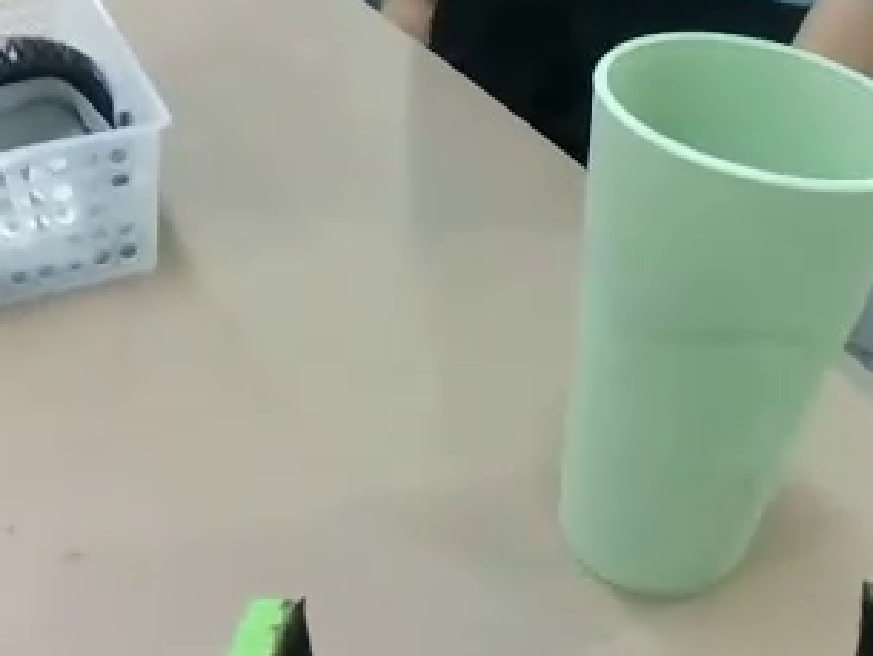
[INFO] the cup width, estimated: 74mm.
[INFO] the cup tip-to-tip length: 165mm.
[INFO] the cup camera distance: 246mm.
